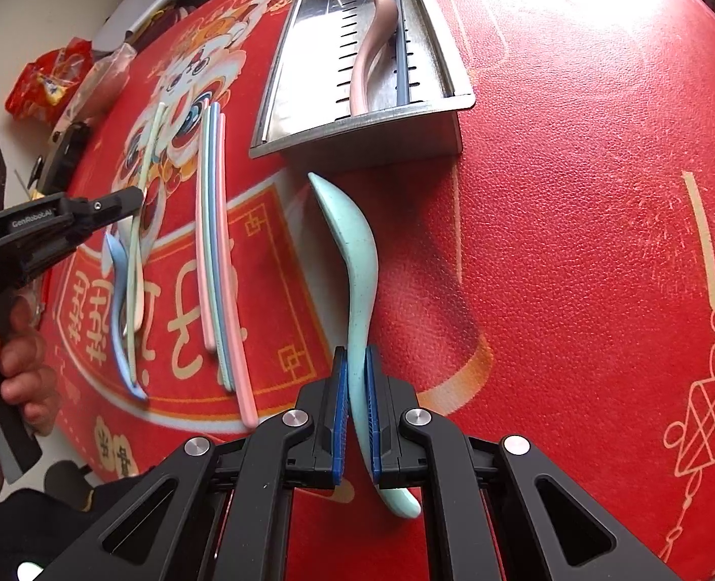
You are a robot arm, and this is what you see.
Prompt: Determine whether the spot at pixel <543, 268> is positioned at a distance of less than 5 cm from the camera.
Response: No.

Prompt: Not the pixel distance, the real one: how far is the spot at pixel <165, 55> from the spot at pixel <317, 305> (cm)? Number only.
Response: 54.2

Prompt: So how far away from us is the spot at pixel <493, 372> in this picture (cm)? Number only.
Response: 11.0

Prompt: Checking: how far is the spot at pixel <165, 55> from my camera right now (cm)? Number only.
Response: 34.0

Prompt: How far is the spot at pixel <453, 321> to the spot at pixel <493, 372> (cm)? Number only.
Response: 2.6

